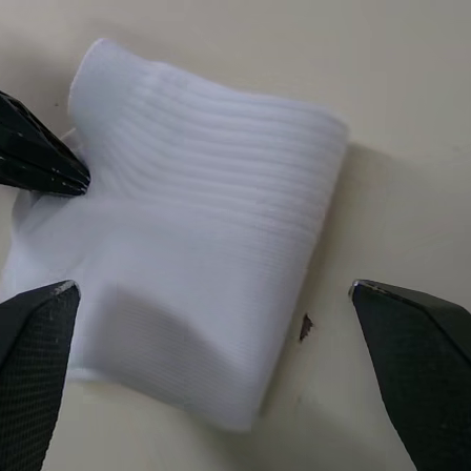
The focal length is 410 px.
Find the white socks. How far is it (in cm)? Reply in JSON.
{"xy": [195, 284], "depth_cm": 10.9}
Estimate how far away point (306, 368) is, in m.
0.101
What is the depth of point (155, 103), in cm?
13.4
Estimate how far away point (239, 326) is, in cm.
10.2
